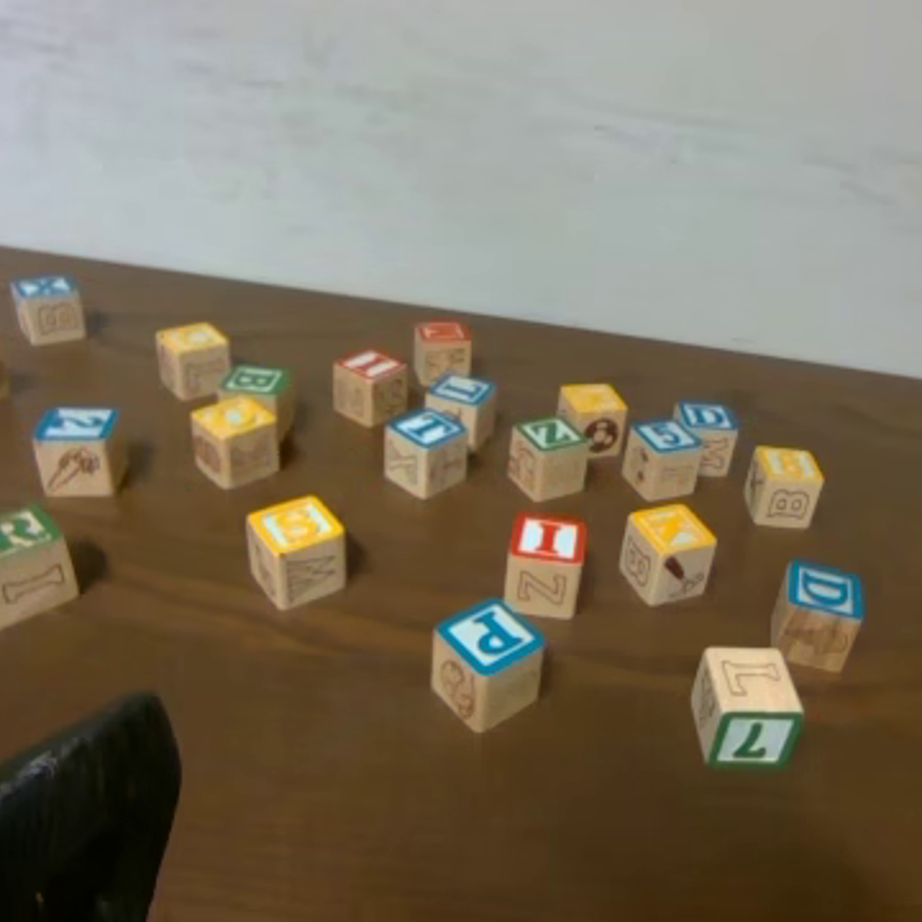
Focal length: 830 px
Q: To nest the wooden cube seen at x=744, y=700 onto the block seen at x=487, y=644, which horizontal direction must the wooden cube seen at x=744, y=700 move as the camera sees it: right or left?
A: Left.
Q: If the gripper needs to reach the wooden cube seen at x=744, y=700, does it go left or right from the camera's viewpoint?
A: Right.
